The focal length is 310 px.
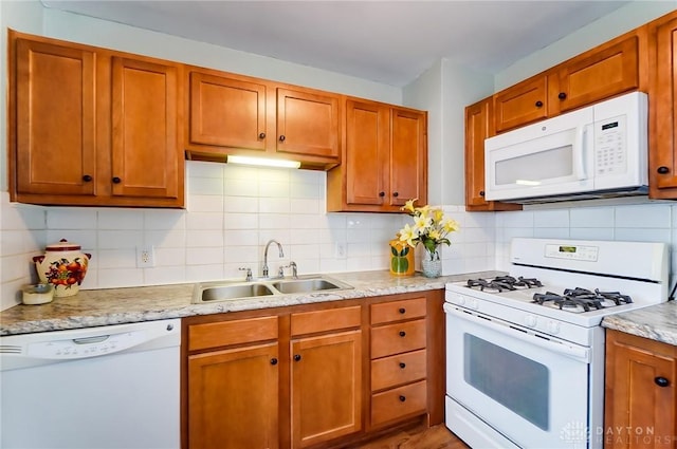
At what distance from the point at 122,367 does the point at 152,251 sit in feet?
2.54

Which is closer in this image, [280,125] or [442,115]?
[280,125]

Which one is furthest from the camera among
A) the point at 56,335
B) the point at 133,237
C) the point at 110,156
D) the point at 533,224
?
the point at 533,224

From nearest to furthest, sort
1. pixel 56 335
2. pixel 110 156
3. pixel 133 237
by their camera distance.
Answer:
pixel 56 335 < pixel 110 156 < pixel 133 237

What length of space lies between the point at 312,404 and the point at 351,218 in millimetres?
1321

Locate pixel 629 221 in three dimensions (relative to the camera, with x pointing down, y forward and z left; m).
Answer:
(-0.02, 1.67, -1.59)

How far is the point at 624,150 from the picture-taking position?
1393 millimetres

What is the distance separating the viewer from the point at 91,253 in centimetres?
177

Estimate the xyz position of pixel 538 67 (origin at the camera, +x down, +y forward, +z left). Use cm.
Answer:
(-111, 216, -142)

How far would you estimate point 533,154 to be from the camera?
1.79 metres

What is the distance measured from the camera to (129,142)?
1.59 m

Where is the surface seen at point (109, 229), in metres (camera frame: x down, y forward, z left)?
(0.03, 1.80, 1.35)

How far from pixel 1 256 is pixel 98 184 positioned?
47 cm

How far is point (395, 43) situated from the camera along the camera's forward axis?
2.06 metres

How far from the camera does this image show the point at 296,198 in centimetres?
225

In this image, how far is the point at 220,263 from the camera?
2037 mm

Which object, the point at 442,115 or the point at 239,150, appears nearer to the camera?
the point at 239,150

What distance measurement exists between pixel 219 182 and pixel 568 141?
6.74 ft

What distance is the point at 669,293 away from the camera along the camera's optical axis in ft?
4.84

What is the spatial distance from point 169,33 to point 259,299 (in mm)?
1771

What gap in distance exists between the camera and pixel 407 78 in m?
2.54

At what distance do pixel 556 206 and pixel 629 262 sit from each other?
59 centimetres

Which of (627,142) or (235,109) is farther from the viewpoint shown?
(235,109)
